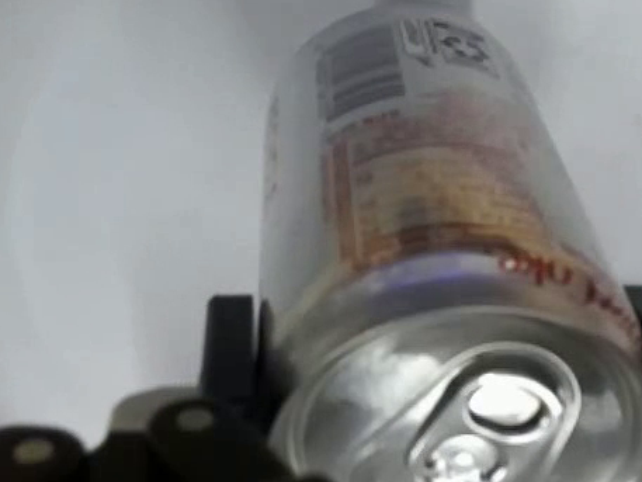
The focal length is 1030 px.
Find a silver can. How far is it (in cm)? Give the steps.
Pixel: (451, 318)
Opposite edges: (266, 305), (614, 281)
Span in the image = √((614 − 266)² + (305 − 281)²) = 349 px
True span ≈ 4.8 cm
Distance = focal length × true span ÷ span in the image = 1030 × 4.8 ÷ 349 = 14.2 cm
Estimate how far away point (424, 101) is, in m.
0.171
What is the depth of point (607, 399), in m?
0.136
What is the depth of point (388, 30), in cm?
19.6
